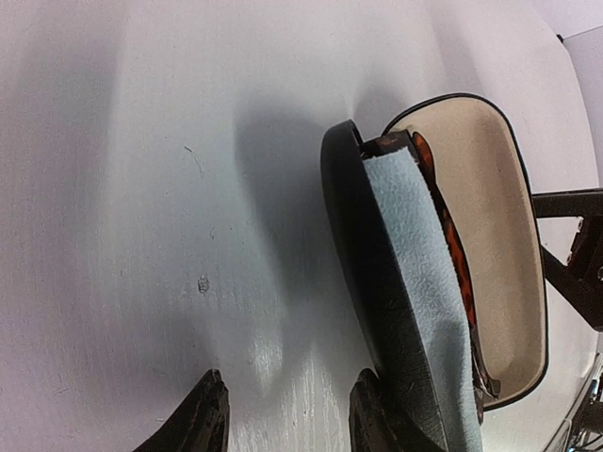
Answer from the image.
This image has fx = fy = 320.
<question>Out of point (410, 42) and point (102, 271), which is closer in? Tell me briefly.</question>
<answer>That's point (102, 271).</answer>
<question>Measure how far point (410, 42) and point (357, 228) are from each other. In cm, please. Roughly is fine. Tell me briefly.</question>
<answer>Straight line: 14 cm.</answer>
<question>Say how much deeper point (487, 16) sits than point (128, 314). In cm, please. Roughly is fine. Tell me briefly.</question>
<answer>The gap is 14 cm.</answer>
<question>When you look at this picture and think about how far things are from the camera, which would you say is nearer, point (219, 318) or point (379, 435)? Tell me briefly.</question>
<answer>Going with point (379, 435).</answer>
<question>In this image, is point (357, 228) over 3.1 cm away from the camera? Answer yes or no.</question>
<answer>Yes.</answer>
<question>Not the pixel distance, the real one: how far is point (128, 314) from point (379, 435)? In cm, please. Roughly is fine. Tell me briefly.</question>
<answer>That's roughly 8 cm.</answer>
